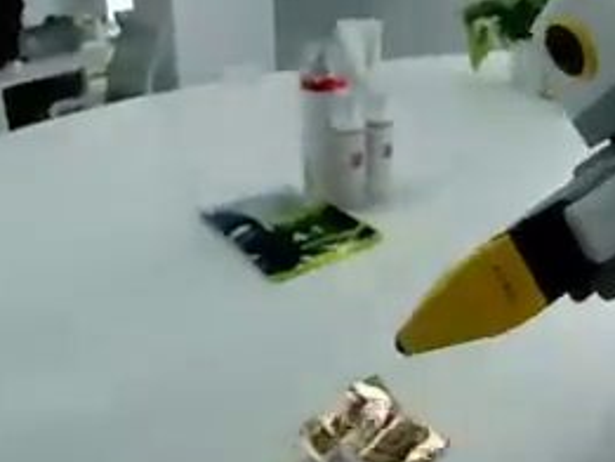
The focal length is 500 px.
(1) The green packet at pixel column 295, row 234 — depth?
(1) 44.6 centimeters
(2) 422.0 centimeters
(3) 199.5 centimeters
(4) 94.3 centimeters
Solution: 1
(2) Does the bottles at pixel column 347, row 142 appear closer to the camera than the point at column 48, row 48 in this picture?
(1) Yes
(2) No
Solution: 1
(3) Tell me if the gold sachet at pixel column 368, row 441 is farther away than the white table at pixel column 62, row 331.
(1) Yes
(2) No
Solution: 2
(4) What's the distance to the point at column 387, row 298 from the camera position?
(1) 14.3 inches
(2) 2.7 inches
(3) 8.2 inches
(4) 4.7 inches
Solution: 1
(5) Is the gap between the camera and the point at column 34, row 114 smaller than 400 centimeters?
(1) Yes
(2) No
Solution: 1
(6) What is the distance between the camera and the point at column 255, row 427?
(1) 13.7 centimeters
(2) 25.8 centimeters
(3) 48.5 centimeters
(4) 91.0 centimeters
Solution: 2
